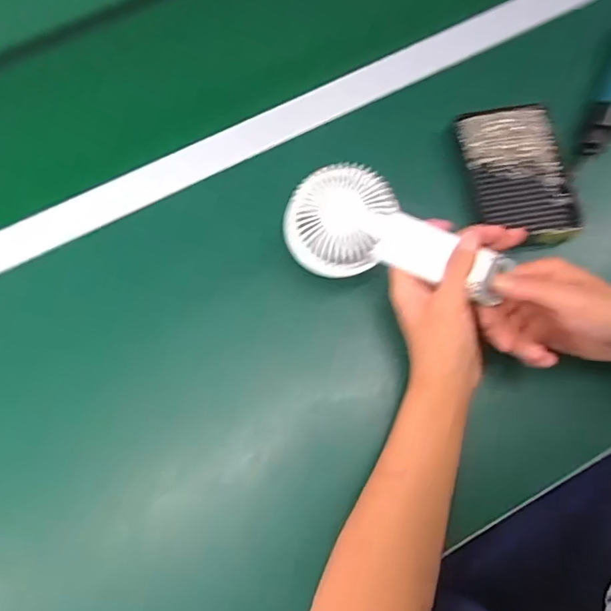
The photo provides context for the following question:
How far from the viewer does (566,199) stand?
48.1 centimetres

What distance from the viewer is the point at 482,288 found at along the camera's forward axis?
39.4 cm

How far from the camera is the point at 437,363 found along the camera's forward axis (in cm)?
38.3

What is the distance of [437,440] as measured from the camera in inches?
15.04

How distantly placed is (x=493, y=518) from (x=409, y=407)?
130 millimetres

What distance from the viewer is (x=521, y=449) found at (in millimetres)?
441

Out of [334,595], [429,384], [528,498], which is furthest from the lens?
[528,498]

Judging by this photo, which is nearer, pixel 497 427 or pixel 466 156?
pixel 497 427

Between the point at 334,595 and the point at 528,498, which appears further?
the point at 528,498

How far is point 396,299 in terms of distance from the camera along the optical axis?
414 millimetres

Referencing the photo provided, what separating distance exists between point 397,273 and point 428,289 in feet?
0.093

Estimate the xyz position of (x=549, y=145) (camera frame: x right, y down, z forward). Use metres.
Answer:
(0.234, -0.153, 0.491)

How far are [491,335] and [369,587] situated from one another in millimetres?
204

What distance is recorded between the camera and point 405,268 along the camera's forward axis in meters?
0.410

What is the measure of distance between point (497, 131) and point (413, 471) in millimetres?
331

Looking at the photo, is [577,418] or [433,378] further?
[577,418]

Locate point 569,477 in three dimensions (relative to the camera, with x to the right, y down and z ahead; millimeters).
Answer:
(220, 143, 426)

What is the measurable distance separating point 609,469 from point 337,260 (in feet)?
0.922

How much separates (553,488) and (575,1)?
1.726 ft

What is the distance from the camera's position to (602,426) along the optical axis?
0.428m

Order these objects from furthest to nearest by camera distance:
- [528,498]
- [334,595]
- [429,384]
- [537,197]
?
1. [537,197]
2. [528,498]
3. [429,384]
4. [334,595]

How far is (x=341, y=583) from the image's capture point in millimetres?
350

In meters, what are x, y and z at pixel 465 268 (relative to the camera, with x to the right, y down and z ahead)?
(0.121, -0.028, 0.388)
